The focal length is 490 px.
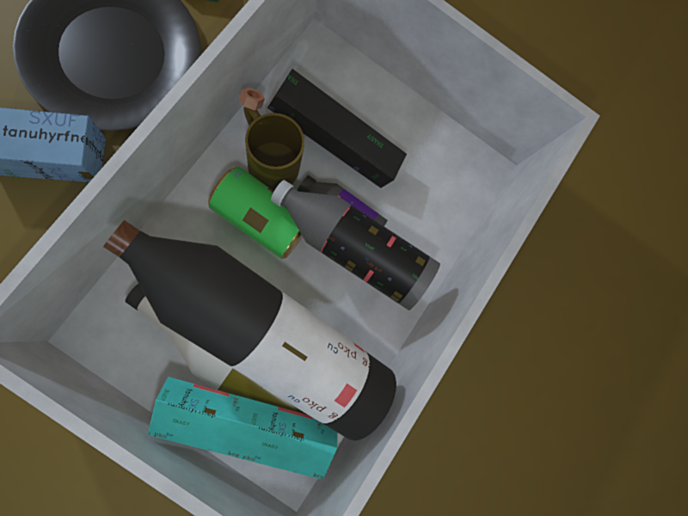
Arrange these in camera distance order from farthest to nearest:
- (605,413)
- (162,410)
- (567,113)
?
(605,413) → (567,113) → (162,410)

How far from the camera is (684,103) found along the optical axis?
816mm

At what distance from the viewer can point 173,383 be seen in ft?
1.720

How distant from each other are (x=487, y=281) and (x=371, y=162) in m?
0.228

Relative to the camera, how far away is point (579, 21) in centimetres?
81.0

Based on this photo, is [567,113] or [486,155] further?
[486,155]

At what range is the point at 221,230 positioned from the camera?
0.662 meters

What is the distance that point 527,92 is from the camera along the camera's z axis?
23.84 inches

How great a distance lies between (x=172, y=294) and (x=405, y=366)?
0.982ft

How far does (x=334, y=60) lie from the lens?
0.727 m

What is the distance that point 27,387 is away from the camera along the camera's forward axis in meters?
0.446

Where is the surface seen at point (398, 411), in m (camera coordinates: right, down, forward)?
(0.057, 0.161, 0.517)

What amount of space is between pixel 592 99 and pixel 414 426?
0.581 metres

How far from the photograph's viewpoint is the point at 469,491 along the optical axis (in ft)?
2.169

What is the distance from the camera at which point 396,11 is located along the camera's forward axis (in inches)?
24.47

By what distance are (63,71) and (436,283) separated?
58.4 centimetres

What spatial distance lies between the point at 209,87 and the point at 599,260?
1.983ft

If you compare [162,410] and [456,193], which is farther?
[456,193]

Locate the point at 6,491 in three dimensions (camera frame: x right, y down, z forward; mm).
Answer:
(-396, 274, 578)

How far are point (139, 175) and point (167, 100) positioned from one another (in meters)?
0.089

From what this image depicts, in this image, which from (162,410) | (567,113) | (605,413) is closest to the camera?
(162,410)

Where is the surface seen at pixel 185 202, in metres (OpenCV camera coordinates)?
(-0.213, -0.074, 0.660)

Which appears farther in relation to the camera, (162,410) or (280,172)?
(280,172)
